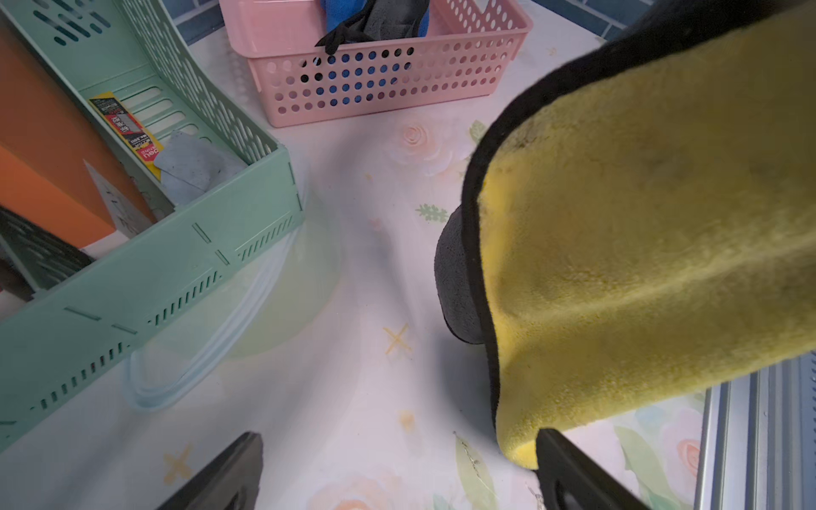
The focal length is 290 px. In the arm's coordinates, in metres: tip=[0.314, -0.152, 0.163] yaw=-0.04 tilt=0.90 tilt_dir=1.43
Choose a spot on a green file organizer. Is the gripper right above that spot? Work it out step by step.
Green file organizer: at (109, 45)
Going straight down, the gripper lands at: (377, 415)
Error right in the image ≈ -0.282 m
Error up in the image ≈ 0.315 m
Image right, in the arm's axes = (cos(yaw), sin(yaw)) = (cos(-0.04), sin(-0.04)) = (0.999, -0.040)
Image up, in the arm's axes = (-sin(yaw), cos(yaw)) = (0.040, 0.999)
Move = error right * image right + error up * image up = -0.282 * (0.999, -0.040) + 0.315 * (0.040, 0.999) = (-0.269, 0.326) m
Target = tip + move = (0.314, -0.152) + (-0.269, 0.326) = (0.045, 0.174) m
Length of the move = sqrt((-0.269)^2 + 0.326^2) = 0.423 m
Lined up (within 0.02 m)? 0.423 >= 0.02, so no
